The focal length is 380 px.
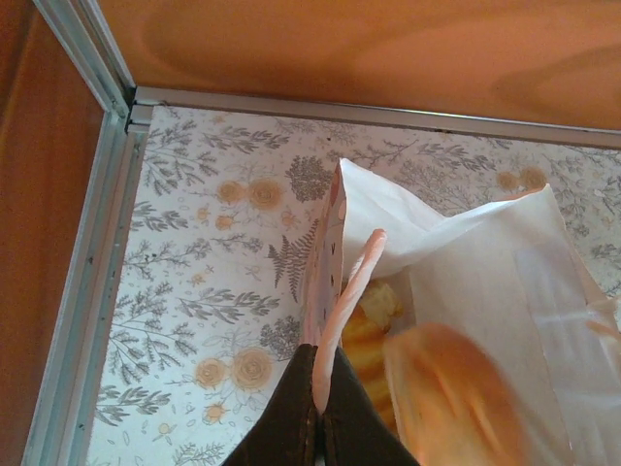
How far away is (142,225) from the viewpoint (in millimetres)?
422

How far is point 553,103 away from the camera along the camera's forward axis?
0.521 metres

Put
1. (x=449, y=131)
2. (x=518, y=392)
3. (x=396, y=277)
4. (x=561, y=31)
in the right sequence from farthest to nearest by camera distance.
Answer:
(x=449, y=131)
(x=561, y=31)
(x=396, y=277)
(x=518, y=392)

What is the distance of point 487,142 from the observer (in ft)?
1.685

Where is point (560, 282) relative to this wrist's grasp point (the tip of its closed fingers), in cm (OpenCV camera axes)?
(12.9, -0.6, 10.1)

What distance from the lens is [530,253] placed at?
0.212 meters

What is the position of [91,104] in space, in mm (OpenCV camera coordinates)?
(-275, -160, 471)

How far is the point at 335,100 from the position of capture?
20.62 inches

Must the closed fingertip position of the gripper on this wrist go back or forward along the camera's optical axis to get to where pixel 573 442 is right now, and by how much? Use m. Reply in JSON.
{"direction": "forward", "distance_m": 0.098}

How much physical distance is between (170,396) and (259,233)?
191 millimetres

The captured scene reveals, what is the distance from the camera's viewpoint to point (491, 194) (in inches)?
19.20

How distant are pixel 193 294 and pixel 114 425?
14.1 cm

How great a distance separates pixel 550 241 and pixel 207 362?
32.5cm

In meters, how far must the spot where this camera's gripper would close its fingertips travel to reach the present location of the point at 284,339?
0.318

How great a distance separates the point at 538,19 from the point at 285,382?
0.485 meters

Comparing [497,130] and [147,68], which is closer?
[147,68]

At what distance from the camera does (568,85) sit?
0.490 meters

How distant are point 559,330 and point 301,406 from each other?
0.194m

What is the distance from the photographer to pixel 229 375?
385 millimetres

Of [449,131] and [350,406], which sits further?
[449,131]

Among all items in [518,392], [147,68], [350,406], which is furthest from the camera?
[147,68]

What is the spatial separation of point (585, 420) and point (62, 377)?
446 mm

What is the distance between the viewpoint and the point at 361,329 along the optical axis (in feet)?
1.031

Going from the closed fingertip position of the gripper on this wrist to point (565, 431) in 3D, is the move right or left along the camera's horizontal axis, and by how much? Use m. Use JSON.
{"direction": "right", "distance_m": 0.133}

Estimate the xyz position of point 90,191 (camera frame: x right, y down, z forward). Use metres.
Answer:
(-0.274, -0.050, 0.467)

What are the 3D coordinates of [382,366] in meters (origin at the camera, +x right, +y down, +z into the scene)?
(0.057, 0.106, 0.299)

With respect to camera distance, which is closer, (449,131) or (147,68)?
(147,68)
